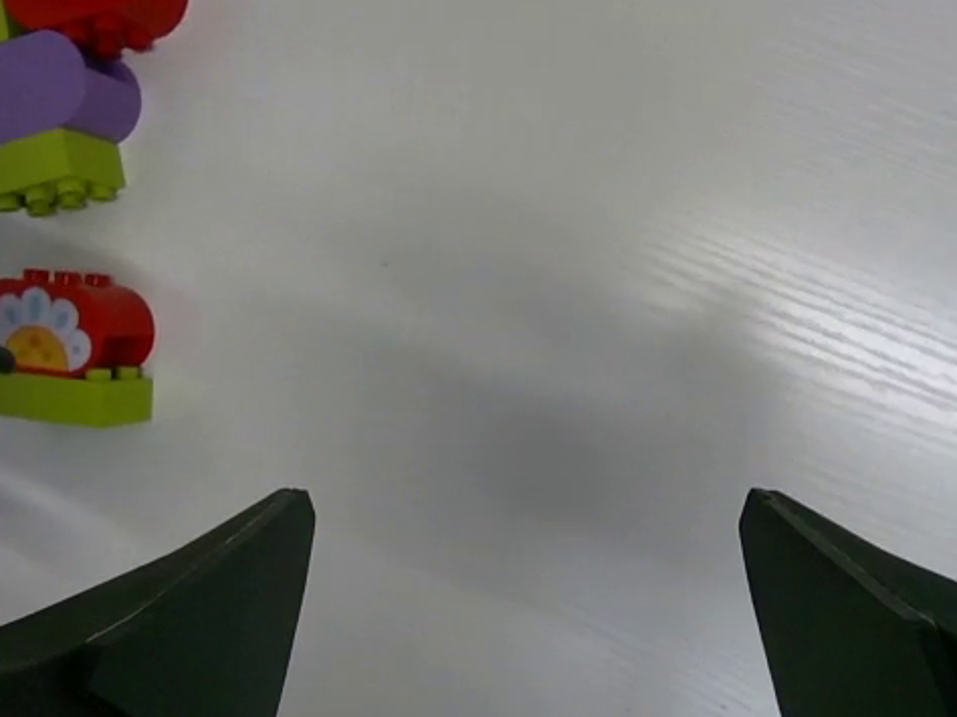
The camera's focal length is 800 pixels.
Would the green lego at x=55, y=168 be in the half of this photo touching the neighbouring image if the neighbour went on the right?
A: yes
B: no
B: no
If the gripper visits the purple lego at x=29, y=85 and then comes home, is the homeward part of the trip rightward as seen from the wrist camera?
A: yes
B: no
A: yes
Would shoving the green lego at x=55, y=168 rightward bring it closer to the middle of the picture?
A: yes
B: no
A: yes
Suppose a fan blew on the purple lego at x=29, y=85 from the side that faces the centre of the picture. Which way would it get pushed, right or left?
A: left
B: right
A: left
